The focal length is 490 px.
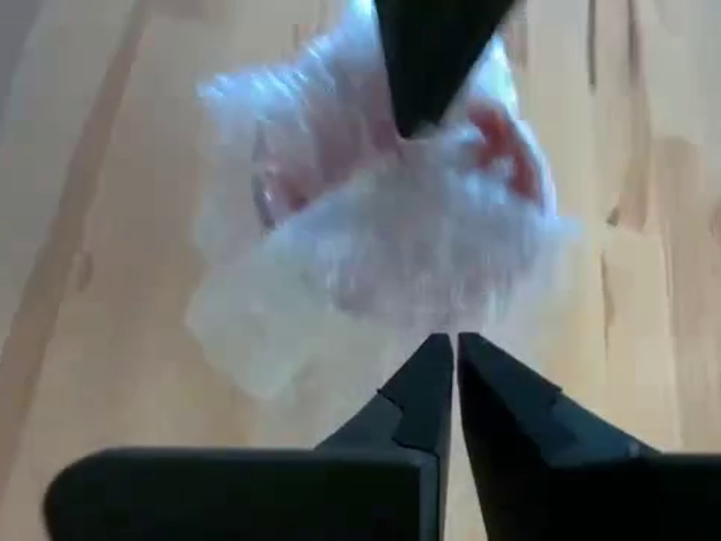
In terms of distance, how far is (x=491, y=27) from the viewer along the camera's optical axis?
12.0 centimetres

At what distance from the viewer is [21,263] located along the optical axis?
0.699 ft

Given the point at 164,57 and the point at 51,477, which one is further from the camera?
the point at 164,57

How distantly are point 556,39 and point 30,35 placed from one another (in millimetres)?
297

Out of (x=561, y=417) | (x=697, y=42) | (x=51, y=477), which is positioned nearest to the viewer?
(x=561, y=417)

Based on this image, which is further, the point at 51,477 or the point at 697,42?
the point at 697,42

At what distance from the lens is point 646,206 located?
28.4 cm

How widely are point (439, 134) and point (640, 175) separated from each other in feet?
0.723

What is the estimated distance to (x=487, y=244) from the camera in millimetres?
130

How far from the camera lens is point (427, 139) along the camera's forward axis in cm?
13.3

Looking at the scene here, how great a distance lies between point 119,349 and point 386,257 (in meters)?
0.140

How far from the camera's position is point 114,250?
22.1 cm

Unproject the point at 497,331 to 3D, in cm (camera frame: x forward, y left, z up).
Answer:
(24.2, -7.0, -3.1)

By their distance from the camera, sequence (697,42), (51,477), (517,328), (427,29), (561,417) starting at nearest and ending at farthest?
1. (561,417)
2. (427,29)
3. (51,477)
4. (517,328)
5. (697,42)

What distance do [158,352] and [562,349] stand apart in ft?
0.635

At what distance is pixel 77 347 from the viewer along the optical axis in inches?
8.15

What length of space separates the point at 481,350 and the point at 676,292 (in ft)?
0.790

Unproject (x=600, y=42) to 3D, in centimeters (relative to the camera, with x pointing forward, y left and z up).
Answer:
(31.9, -16.3, 15.5)

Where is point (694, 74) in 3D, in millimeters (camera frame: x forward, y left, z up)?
(328, -239, 140)

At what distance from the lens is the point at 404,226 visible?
0.421ft

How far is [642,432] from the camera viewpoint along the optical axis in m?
0.240

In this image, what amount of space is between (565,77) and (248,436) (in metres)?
0.281

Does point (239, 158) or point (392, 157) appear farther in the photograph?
point (239, 158)
